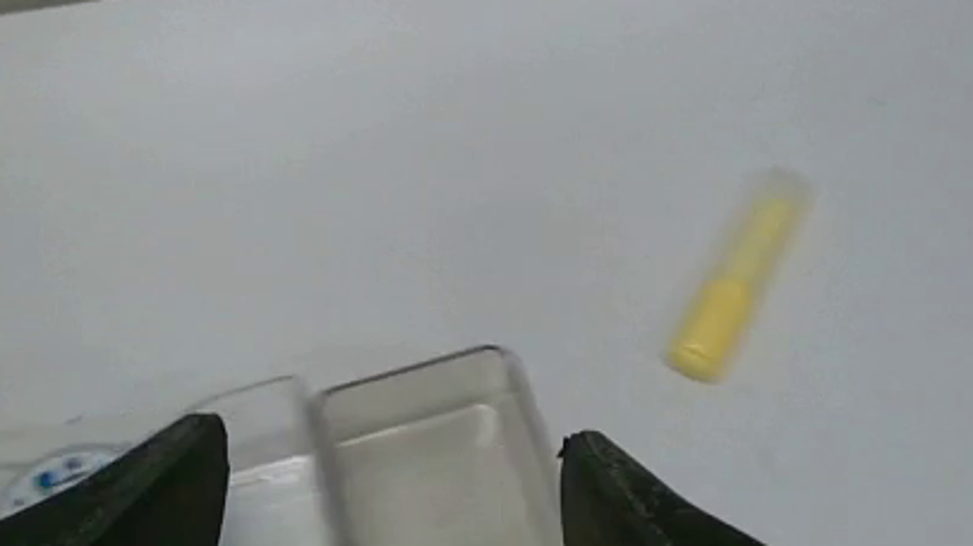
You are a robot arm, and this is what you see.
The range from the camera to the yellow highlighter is 41.8 cm.
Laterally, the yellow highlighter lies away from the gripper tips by 13.0 cm right.
